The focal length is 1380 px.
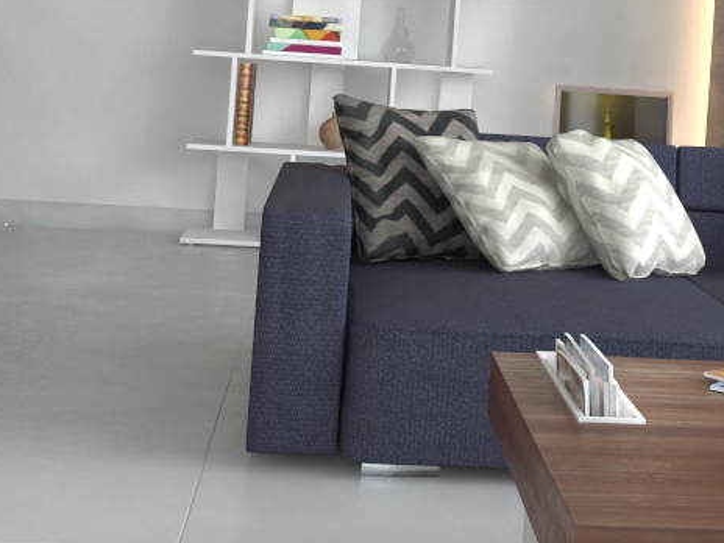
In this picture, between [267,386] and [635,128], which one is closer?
[267,386]

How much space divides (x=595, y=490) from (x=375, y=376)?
1.10 meters

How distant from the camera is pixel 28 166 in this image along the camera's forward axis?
5.64 meters

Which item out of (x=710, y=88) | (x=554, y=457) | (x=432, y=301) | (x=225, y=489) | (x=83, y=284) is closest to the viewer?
(x=554, y=457)

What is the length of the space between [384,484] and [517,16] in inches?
128

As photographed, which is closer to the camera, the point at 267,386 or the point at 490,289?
the point at 267,386

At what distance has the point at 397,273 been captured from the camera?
10.3ft

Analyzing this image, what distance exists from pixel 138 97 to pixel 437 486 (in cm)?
327

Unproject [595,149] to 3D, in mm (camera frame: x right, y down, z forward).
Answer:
(552, -285, 3248)

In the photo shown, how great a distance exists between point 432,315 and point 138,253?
2613mm

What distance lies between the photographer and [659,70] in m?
5.62

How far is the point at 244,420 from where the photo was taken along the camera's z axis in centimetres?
308

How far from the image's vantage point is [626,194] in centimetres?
321

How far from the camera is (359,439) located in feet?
8.86

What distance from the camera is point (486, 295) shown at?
2.86 m

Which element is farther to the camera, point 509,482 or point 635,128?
point 635,128

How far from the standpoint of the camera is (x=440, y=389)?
2.68m

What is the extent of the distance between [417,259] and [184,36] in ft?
8.25

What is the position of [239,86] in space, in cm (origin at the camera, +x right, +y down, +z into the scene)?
(-48, -71, 537)

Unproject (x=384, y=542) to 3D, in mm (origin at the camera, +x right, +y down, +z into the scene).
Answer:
(42, 442, 2408)

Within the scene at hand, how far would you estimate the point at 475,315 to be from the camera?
273 cm

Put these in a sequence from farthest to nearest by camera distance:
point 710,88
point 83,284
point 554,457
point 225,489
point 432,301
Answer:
point 710,88
point 83,284
point 432,301
point 225,489
point 554,457

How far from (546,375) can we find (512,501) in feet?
1.85
